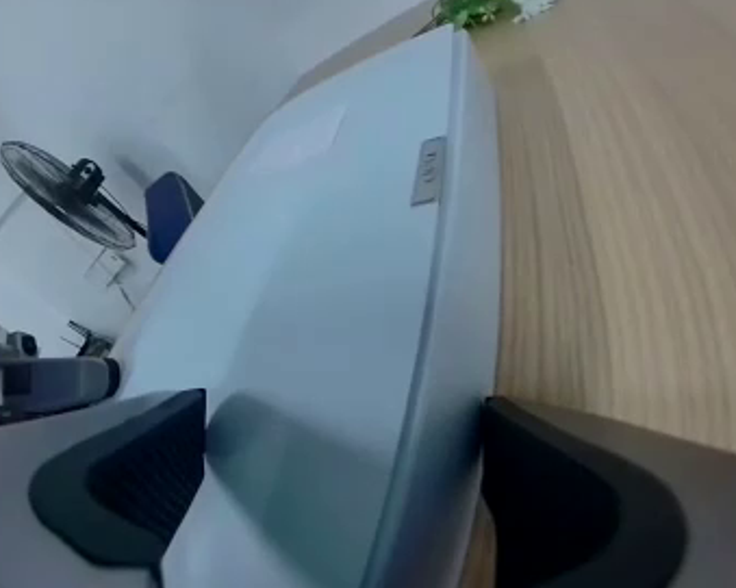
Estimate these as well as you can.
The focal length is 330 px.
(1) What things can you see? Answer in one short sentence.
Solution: I can see a pale box-like object with a small grey label, a wood-grain surface, a fan, some greenery with white flowers, and my two gripper fingers.
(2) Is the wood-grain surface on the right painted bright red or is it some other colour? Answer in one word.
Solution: Tan
(3) What's the camera's distance to point [543, 228], in centimeters? Answer in a sentence.
Solution: As far as I can tell, point [543, 228] is 14.9 cm from the camera.
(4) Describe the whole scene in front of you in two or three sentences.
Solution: A smooth, pale white or bluish object with a small grey plate near its edge sits between the two dark-padded gripper fingers. A light wood-grain surface fills the right side, with a bit of greenery and white flowers at the top. On the left, a dark fan and a dark blue object stand out against a pale wall.
(5) Which is closest to the camera between the point at [305, 348] and point [194, 157]? Answer in a sentence.
Solution: In the depth comparison of the point at [305, 348] and point [194, 157], the closer one is the point at [305, 348].
